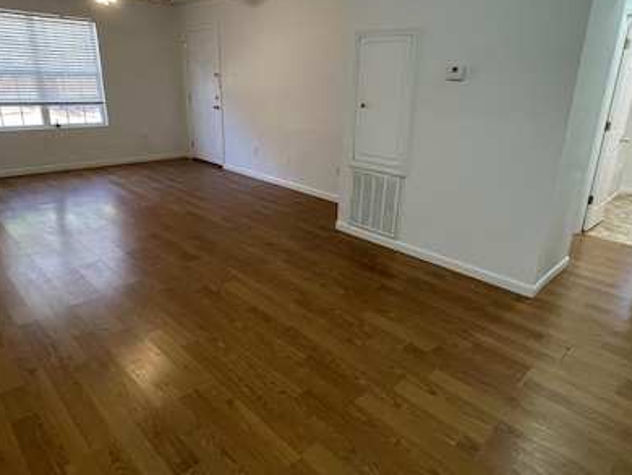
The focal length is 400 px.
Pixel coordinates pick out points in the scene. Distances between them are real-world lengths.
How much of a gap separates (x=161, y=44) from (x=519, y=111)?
232 inches

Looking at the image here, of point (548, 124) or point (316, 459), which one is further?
point (548, 124)

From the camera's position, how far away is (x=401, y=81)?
3.12m

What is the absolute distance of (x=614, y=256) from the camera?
3.55 metres

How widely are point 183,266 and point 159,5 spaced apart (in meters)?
5.10

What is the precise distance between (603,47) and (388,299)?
222 cm

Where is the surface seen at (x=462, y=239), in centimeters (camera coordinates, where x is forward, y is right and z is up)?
(309, 116, 0)

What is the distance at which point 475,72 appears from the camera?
2695 millimetres

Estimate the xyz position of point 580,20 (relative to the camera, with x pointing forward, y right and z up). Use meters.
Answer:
(2.21, 1.56, 1.28)

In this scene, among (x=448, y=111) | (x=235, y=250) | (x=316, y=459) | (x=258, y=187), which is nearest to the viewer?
(x=316, y=459)

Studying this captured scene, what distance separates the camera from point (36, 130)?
5.64 meters

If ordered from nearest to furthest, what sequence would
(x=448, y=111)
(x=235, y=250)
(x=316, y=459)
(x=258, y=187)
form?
(x=316, y=459)
(x=448, y=111)
(x=235, y=250)
(x=258, y=187)

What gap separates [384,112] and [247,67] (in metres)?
3.00

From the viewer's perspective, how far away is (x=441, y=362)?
2.16 m

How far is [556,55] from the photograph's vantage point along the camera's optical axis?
2.34 metres

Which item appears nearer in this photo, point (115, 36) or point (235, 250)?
point (235, 250)

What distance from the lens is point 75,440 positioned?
1.68 meters

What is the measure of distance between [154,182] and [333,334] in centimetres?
412

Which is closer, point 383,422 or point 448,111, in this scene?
point 383,422

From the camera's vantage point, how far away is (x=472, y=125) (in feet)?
9.25

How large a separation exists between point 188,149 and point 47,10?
273 cm

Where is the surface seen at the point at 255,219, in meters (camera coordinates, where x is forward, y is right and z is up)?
(4.24, -0.63, 0.21)

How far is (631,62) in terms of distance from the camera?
3.73m
